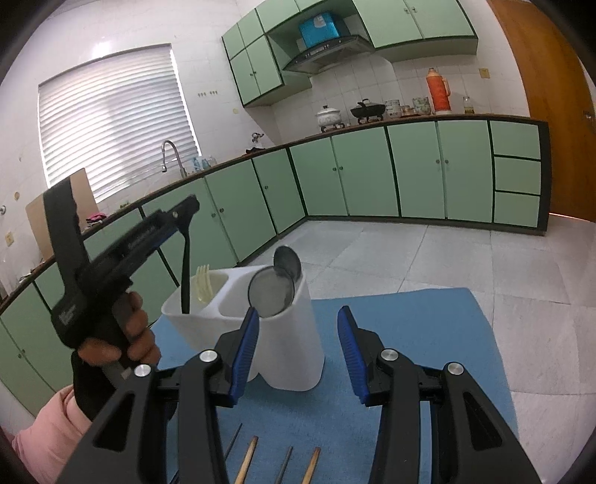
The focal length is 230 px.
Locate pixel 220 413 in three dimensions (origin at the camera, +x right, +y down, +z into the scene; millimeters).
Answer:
(-87, 179, 200)

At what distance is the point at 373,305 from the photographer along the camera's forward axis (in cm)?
30.0

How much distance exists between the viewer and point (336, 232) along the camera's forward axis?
1.785 metres

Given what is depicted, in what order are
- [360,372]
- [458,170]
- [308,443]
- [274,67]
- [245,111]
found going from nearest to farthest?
[360,372] → [308,443] → [458,170] → [274,67] → [245,111]

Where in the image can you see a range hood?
(328,52)

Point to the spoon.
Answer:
[185,268]

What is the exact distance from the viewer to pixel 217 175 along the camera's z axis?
1.442m

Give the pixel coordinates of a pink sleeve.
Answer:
[48,428]

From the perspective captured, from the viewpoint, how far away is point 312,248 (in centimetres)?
165.7

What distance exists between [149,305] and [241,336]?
1460 millimetres

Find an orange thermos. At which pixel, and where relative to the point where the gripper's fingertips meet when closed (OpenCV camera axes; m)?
(438, 91), offset (0.889, -1.060, 0.831)

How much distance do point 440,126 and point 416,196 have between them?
535 mm

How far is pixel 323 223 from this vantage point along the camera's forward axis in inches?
79.94

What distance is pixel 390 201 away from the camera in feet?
5.184

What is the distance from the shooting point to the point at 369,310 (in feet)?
0.966

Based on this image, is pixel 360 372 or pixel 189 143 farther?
pixel 189 143

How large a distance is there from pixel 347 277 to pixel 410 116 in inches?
46.82

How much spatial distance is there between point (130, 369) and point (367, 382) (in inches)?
6.64

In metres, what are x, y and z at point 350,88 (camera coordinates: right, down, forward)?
(0.495, -1.560, 1.697)

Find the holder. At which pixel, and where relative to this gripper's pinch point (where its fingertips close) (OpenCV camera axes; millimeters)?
(291, 335), offset (-6, 24, 34)

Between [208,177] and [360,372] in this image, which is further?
[208,177]

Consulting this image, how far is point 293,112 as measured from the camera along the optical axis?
7.321 ft

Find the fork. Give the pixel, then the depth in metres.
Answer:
[203, 283], 0.237 metres
